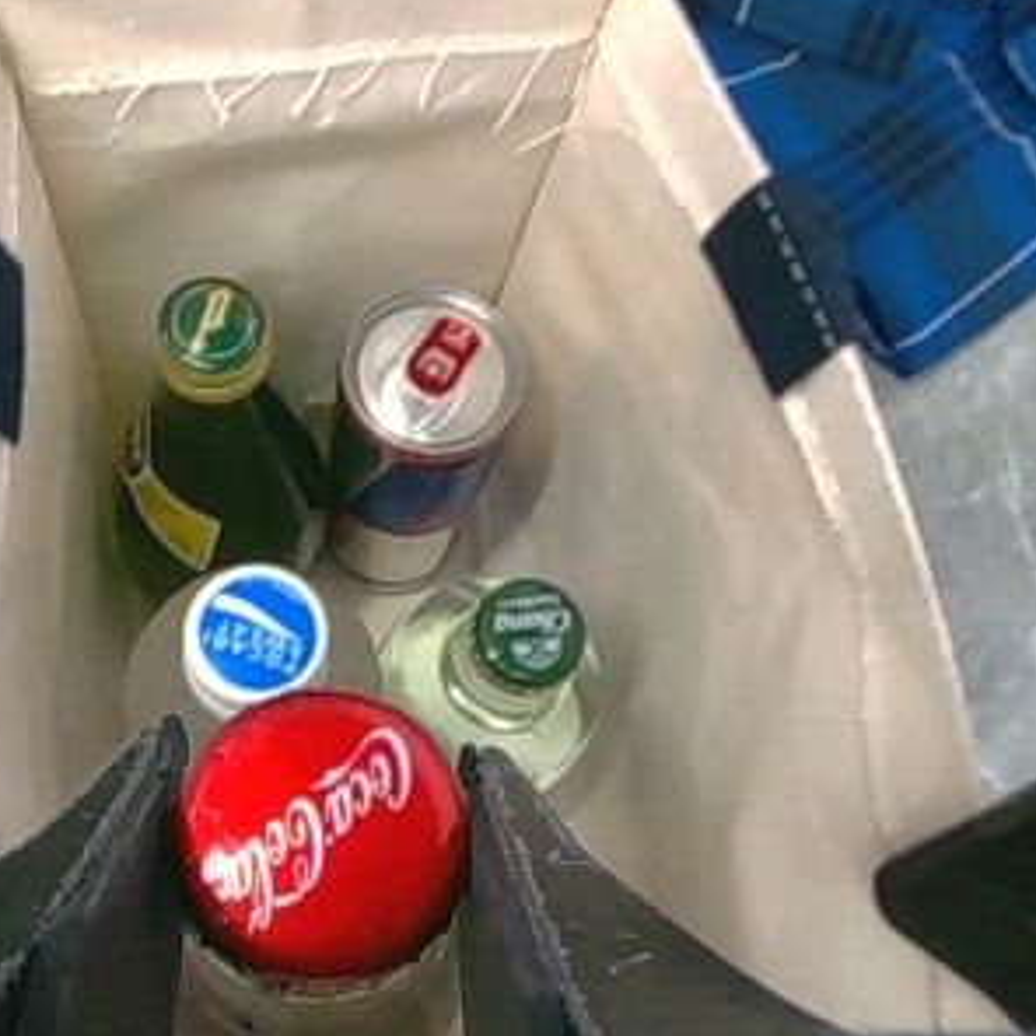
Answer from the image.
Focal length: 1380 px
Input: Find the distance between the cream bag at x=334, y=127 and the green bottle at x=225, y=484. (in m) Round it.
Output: 0.10
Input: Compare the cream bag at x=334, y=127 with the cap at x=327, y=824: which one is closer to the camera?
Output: cap
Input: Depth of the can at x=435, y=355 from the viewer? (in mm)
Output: 388
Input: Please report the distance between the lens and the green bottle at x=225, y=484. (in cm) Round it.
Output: 38
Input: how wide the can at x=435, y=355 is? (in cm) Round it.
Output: 5
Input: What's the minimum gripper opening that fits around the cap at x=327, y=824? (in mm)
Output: 25
